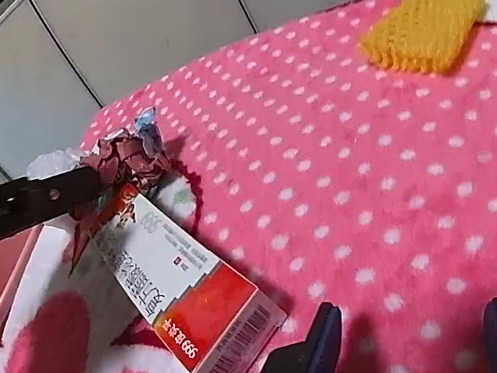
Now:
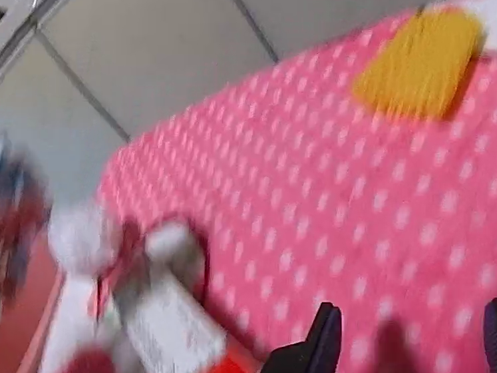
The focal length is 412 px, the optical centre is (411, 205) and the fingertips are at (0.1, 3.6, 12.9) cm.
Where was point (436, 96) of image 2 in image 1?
[441, 54]
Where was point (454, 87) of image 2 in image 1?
[458, 48]
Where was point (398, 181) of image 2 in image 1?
[403, 126]
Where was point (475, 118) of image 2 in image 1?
[478, 75]
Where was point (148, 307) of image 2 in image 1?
[133, 238]
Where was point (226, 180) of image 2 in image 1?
[222, 129]
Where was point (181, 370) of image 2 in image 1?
[167, 298]
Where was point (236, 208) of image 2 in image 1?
[232, 153]
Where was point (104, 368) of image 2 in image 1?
[76, 312]
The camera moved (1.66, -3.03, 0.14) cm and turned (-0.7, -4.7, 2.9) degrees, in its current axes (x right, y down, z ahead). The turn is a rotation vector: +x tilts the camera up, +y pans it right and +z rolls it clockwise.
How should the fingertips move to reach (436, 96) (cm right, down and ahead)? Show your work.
Match in image 1: (441, 54)
Lens distortion: too large to triangulate
Estimated depth ≈ 20.4 cm
Right of the camera ≈ 1.3 cm
Down from the camera ≈ -5.6 cm
Offset = (right, down, depth) − fingertips = (1.3, -5.6, 20.4) − (0.1, 3.6, 12.9) = (1.2, -9.2, 7.5) cm
Would closing now pinch that exact spot? no
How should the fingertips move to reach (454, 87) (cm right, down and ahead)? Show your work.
Match in image 1: (458, 48)
Lens distortion: too large to triangulate
Estimated depth ≈ 20.7 cm
Right of the camera ≈ 2.3 cm
Down from the camera ≈ -6.1 cm
Offset = (right, down, depth) − fingertips = (2.3, -6.1, 20.7) − (0.1, 3.6, 12.9) = (2.2, -9.7, 7.8) cm
Would closing now pinch that exact spot? no
